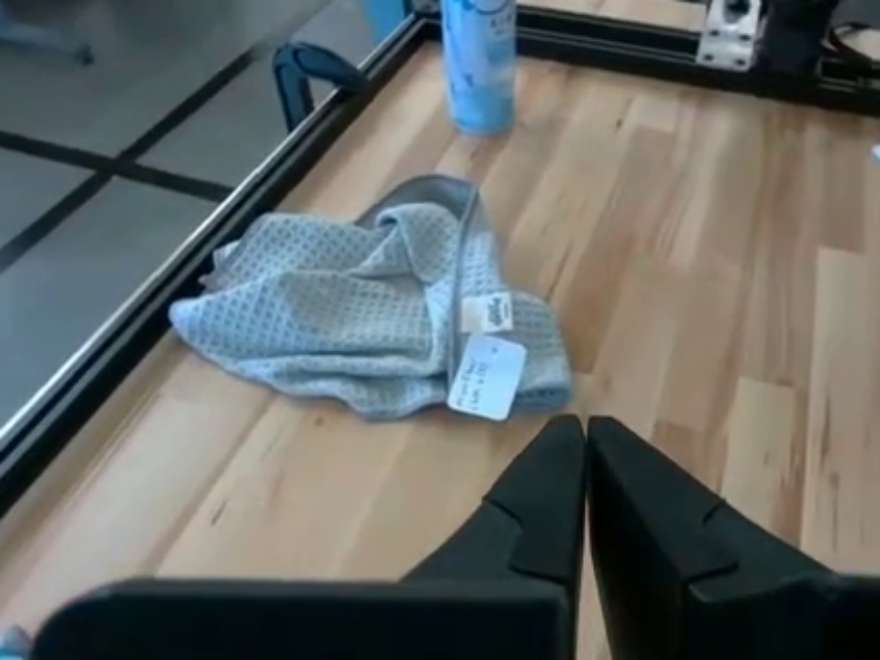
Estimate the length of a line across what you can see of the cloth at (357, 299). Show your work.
Physical size ≈ 22.4 cm
Edge pixels: (170, 307), (527, 292)
Size in the image = √((527 − 170)² + (307 − 292)²) = 357 px
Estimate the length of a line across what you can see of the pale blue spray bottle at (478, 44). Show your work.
Physical size ≈ 5.9 cm
Edge pixels: (443, 44), (515, 44)
Size in the image = 515 − 443 = 72 px
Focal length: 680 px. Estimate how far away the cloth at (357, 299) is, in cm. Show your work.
Distance from the camera = focal length × physical size ÷ size in the image = 680 × 22.4 ÷ 357 = 42.7 cm
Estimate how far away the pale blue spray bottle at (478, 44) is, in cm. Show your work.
Distance from the camera = focal length × physical size ÷ size in the image = 680 × 5.9 ÷ 72 = 55.7 cm
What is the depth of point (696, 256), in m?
0.500
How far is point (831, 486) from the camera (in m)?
0.377
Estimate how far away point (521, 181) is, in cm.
55.7
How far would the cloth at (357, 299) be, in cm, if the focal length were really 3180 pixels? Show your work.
Distance from the camera = focal length × physical size ÷ size in the image = 3180 × 22.4 ÷ 357 = 199.5 cm
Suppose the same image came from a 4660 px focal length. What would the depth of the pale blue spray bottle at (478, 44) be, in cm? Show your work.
Distance from the camera = focal length × physical size ÷ size in the image = 4660 × 5.9 ÷ 72 = 381.9 cm
